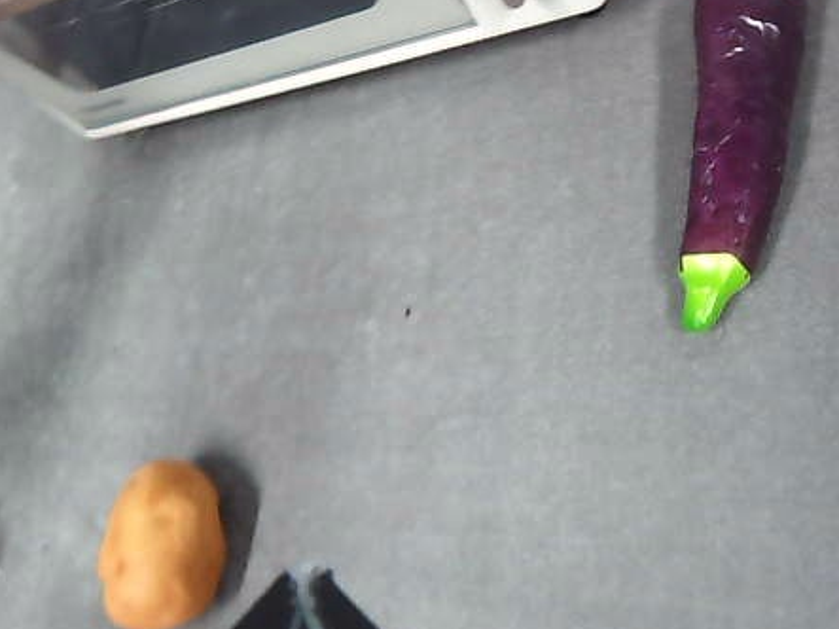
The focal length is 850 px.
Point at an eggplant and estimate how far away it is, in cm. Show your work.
Location: (735, 129)
Edges: (693, 150), (786, 155)
Apparent size = √((786 − 693)² + (155 − 150)²) = 93 px
Physical size ≈ 3.7 cm
Depth = focal length × physical size ÷ apparent size = 850 × 3.7 ÷ 93 = 33.8 cm
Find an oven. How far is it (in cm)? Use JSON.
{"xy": [260, 21], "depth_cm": 46.1}
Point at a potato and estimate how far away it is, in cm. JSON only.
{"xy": [160, 546], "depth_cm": 42.7}
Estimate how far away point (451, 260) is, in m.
0.44
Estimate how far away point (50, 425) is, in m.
0.58
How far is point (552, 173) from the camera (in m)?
0.43
